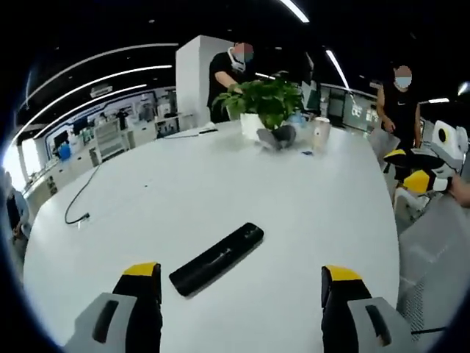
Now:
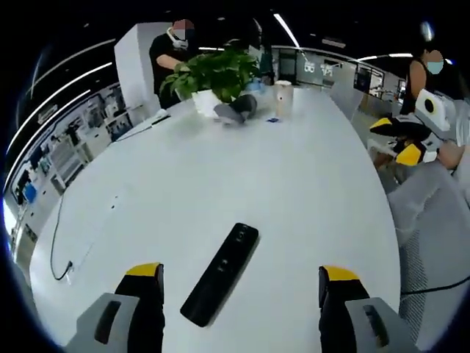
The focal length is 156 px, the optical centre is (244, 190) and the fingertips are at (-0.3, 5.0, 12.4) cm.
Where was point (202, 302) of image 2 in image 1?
[194, 276]
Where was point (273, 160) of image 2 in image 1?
[297, 185]
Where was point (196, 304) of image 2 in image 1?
[188, 277]
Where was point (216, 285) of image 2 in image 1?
[212, 265]
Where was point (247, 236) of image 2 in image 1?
[254, 234]
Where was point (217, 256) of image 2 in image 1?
[221, 242]
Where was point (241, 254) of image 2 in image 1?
[243, 246]
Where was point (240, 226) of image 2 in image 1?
[250, 225]
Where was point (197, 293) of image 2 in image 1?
[192, 265]
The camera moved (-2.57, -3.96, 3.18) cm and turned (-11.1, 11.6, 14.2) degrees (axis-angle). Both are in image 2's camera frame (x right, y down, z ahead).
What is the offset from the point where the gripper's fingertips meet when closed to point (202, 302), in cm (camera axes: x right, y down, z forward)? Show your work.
Same point in image 1: (194, 276)
Lens distortion: too large to triangulate
Depth by eye: about 14.2 cm
Right of the camera: about -4.9 cm
Down from the camera: about 13.1 cm
From the fingertips = (right, down, depth) - fingertips = (-4.9, 13.1, 14.2) - (-0.3, 5.0, 12.4) = (-4.6, 8.1, 1.8) cm
Would the fingertips close on that exact spot? no
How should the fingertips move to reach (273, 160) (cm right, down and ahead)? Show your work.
Same point in image 1: (297, 185)
Lens distortion: too large to triangulate
Depth by eye: about 34.1 cm
Right of the camera: about 6.6 cm
Down from the camera: about -6.6 cm
From the fingertips = (right, down, depth) - fingertips = (6.6, -6.6, 34.1) - (-0.3, 5.0, 12.4) = (6.9, -11.6, 21.7) cm
Would the fingertips close on that exact spot? no
